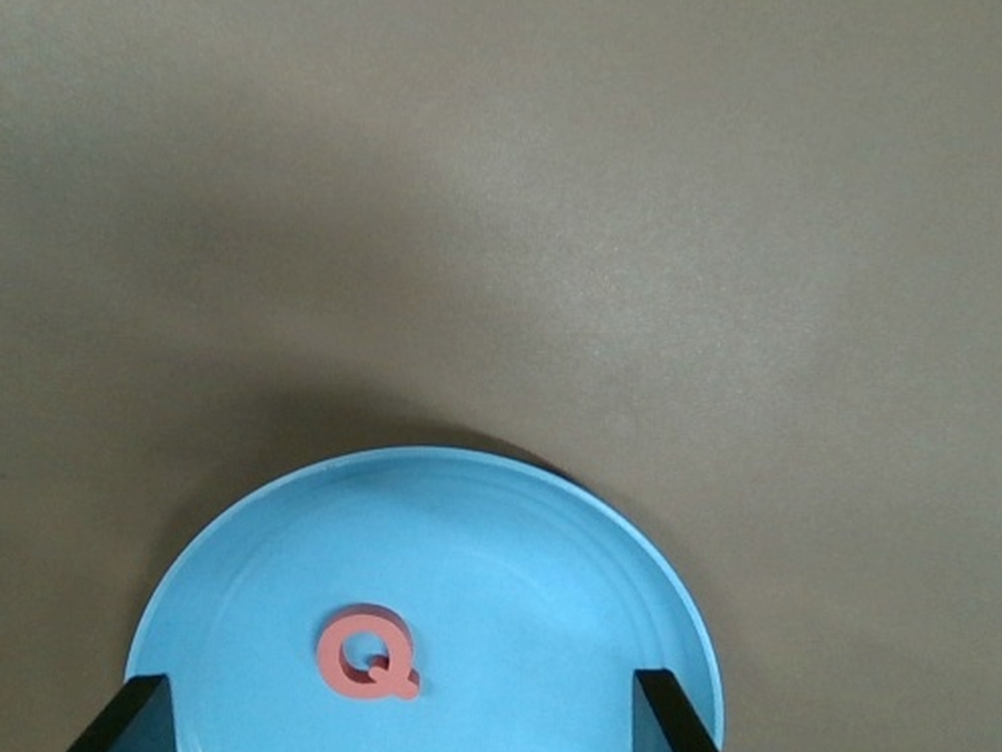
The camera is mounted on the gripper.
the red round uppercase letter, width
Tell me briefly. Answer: 1.3 inches, roughly.
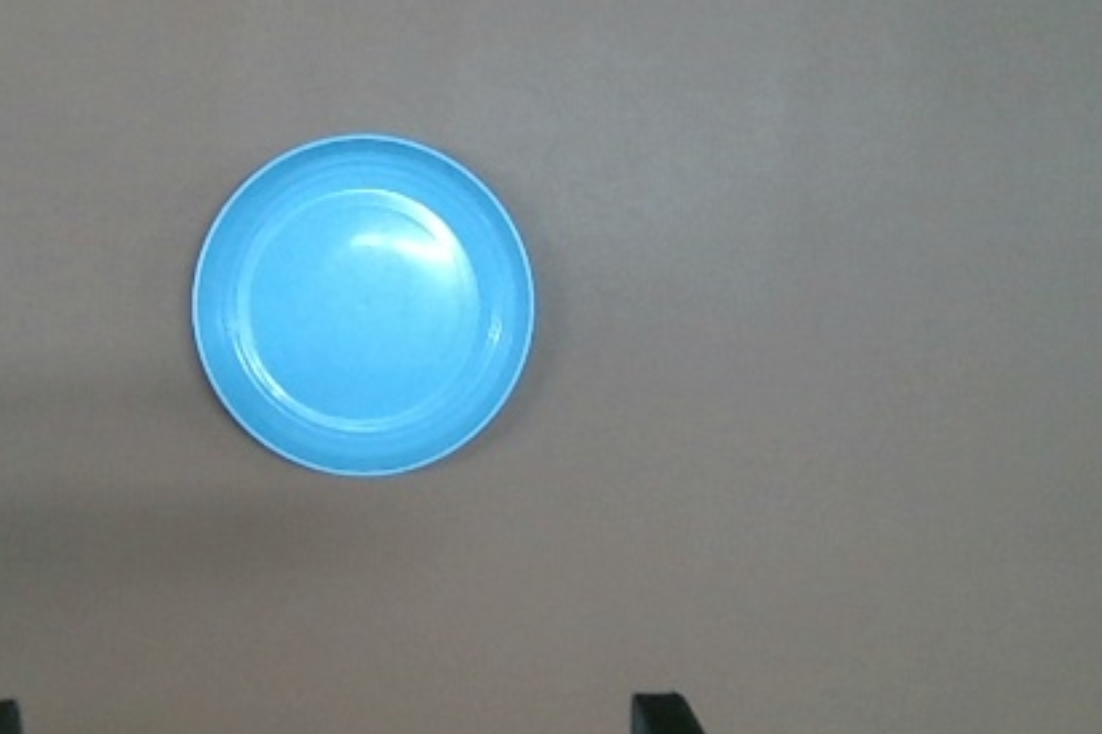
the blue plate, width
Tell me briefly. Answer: 7.8 inches, roughly.
